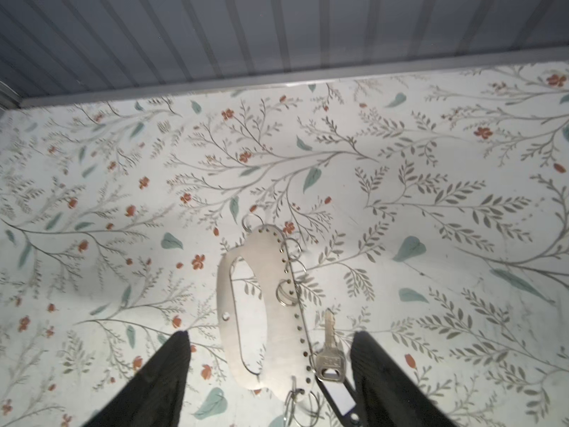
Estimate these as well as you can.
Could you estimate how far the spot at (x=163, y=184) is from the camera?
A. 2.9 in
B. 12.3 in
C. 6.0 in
B
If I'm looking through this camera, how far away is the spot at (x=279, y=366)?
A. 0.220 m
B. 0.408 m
A
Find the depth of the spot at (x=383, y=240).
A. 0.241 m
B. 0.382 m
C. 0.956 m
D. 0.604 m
A
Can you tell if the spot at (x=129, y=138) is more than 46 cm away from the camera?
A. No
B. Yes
A
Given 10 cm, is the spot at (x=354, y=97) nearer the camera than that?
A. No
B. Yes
A
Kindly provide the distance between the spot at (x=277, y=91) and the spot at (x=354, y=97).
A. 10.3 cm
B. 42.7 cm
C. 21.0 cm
A
